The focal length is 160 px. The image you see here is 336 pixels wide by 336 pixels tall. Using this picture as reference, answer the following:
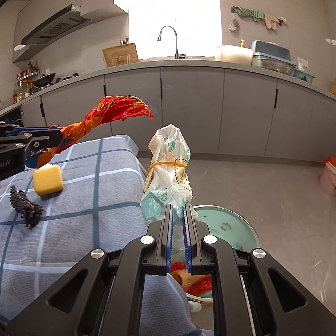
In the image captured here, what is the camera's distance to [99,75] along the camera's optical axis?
3.209 ft

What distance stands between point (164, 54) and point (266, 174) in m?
1.46

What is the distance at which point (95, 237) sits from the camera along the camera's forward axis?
0.637 ft

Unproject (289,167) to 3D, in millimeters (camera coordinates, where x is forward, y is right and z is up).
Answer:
(1157, 1112, 12)

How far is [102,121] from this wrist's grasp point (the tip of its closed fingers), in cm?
12.2

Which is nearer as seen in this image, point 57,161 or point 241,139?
point 57,161

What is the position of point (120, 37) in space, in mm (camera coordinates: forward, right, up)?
(1225, -534, 1390)

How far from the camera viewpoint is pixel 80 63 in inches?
54.96

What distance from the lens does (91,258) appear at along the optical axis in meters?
0.06

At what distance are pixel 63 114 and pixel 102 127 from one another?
1.497 feet

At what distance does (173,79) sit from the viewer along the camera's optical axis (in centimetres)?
95.8

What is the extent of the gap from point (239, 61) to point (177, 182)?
1110mm

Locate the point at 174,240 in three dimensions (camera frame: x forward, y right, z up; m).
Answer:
(0.122, 0.005, -0.060)

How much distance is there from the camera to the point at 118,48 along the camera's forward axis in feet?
3.89

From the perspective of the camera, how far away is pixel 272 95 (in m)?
0.88

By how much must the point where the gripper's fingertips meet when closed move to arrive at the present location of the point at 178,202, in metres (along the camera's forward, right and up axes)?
(0.009, 0.002, 0.008)

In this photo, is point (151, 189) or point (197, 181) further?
point (197, 181)

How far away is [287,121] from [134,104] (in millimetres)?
1292

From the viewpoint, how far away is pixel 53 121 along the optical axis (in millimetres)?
1242

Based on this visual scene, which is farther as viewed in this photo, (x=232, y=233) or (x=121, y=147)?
(x=121, y=147)

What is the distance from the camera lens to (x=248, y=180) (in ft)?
3.46

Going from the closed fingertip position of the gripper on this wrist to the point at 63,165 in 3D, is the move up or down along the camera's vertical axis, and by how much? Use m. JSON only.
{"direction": "up", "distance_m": 0.045}

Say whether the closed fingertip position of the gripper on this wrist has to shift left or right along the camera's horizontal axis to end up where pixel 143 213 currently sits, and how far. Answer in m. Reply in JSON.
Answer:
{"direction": "left", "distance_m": 0.031}

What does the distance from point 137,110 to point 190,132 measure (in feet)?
3.38

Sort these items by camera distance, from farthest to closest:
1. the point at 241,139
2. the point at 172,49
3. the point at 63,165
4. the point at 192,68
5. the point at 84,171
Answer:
the point at 172,49, the point at 241,139, the point at 192,68, the point at 63,165, the point at 84,171

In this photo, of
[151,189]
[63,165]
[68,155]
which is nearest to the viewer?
[151,189]

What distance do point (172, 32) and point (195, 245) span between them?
5.556 ft
